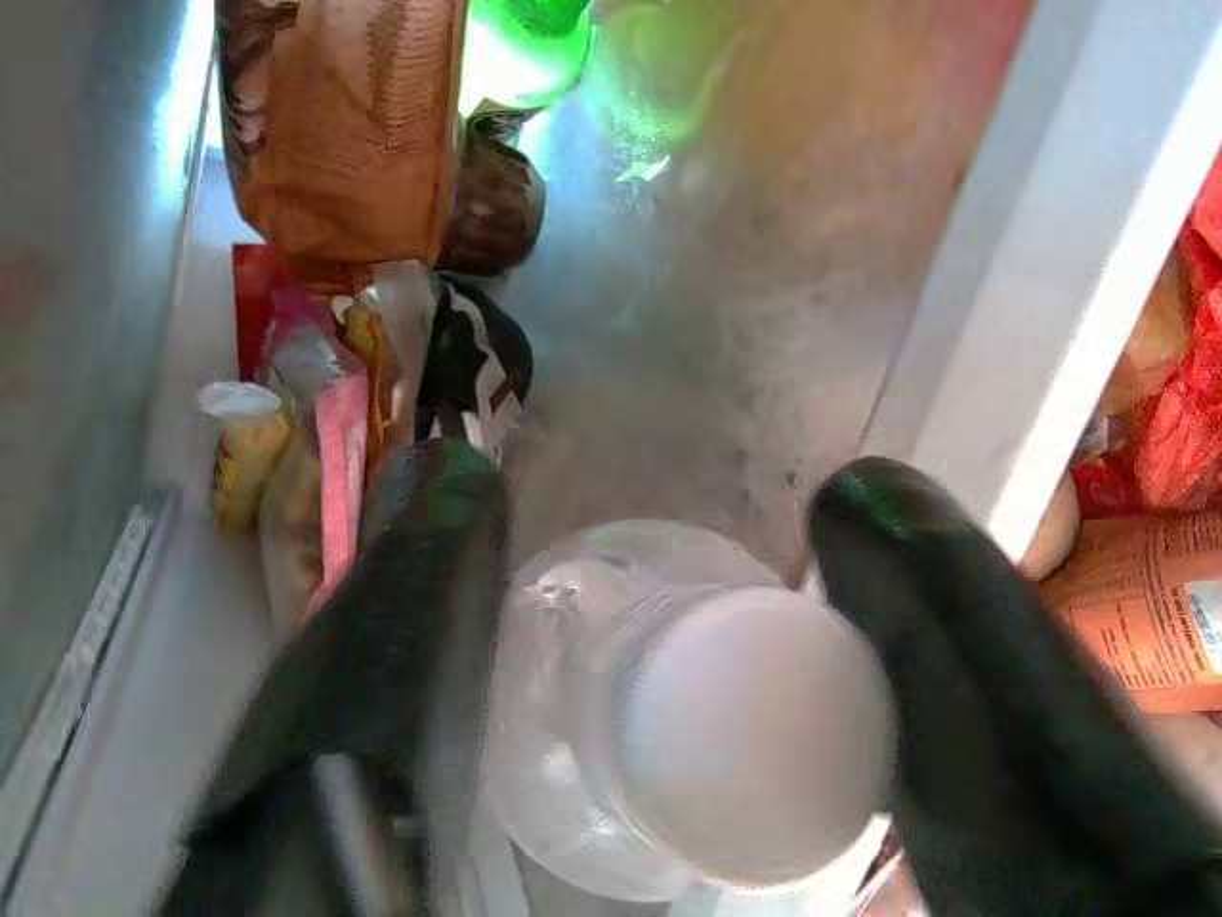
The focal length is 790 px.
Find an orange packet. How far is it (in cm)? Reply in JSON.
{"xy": [1138, 587], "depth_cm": 24.7}
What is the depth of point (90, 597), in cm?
33.6
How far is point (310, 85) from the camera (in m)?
0.27
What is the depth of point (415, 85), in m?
0.28
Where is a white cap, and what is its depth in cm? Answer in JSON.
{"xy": [753, 744], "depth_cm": 7.5}
